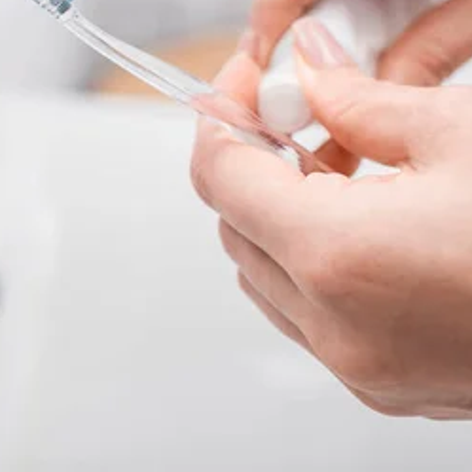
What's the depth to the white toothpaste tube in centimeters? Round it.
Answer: 61 centimeters.
